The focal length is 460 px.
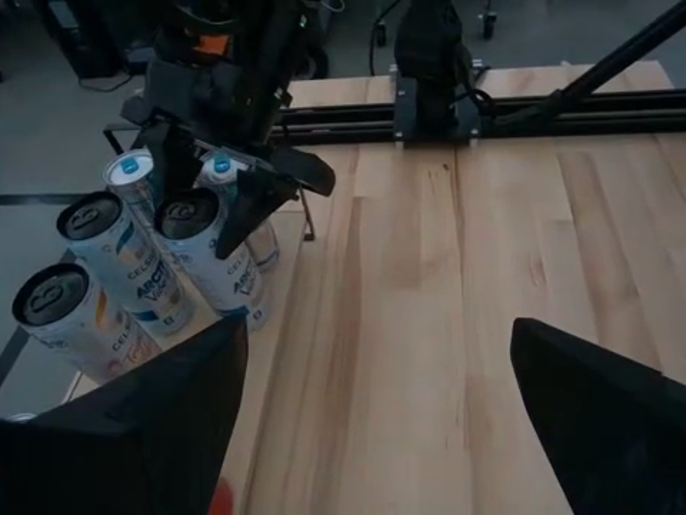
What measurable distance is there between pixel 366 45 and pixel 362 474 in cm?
261.8

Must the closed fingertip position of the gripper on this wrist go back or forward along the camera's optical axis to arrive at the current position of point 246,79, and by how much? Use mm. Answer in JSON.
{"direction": "forward", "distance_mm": 217}

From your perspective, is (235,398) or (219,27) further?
(219,27)

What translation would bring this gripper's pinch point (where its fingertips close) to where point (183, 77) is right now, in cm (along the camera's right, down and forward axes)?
(-12.2, -14.4, 21.3)

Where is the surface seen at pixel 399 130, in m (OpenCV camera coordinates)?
(0.083, -0.186, 0.682)

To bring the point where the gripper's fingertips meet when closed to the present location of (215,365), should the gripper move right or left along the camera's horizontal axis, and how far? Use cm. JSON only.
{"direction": "left", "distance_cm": 3.4}

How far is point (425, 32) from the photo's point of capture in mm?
570

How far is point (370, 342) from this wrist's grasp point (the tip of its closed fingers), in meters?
0.393

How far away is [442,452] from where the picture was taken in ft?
1.362

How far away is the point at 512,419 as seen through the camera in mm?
425

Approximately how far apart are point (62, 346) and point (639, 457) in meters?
0.363

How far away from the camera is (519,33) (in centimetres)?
248.0

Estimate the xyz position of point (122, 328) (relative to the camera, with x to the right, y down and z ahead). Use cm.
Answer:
(-17.2, 5.5, 36.1)

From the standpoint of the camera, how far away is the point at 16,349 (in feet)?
5.273

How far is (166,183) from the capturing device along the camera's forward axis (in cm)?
38.8

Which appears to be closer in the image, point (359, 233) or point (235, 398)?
point (235, 398)

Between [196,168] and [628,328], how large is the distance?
0.449 metres

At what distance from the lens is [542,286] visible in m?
0.511

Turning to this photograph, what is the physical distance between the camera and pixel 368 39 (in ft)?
8.717

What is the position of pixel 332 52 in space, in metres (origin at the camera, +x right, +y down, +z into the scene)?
(-0.060, -1.156, 2.615)

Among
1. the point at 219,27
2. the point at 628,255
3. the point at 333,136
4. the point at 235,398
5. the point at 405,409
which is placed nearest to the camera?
the point at 235,398

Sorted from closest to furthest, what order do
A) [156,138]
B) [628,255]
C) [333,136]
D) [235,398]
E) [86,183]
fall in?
[235,398] → [156,138] → [628,255] → [333,136] → [86,183]

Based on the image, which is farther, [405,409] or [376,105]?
[376,105]

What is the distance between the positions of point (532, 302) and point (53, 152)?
2639 millimetres

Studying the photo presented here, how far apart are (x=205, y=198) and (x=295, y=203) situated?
0.271 m

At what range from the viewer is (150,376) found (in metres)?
0.070

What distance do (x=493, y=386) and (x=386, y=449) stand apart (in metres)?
0.121
